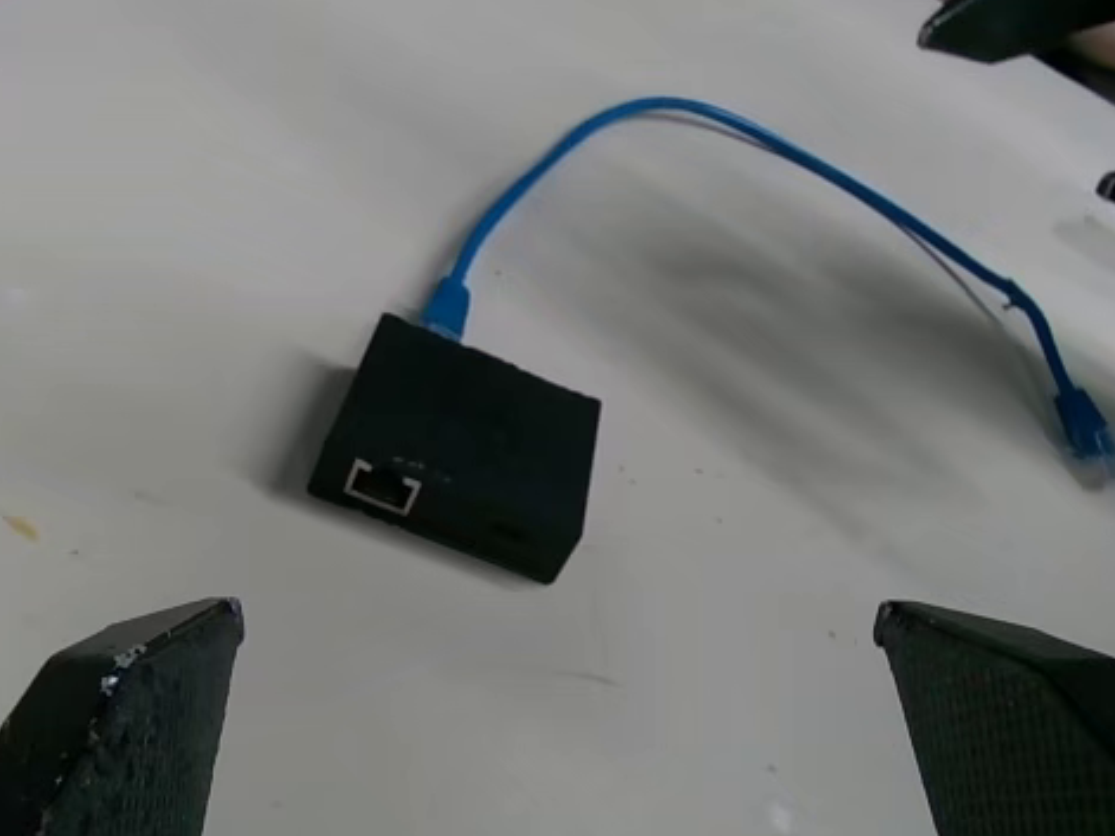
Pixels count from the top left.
Give your best guess for how wide the small matte black box at column 453, row 446 is.
[A] 2 inches [B] 4 inches
[A] 2 inches
Tell me the distance between the camera and the port at column 384, row 489.
[A] 13 inches [B] 7 inches
[B] 7 inches
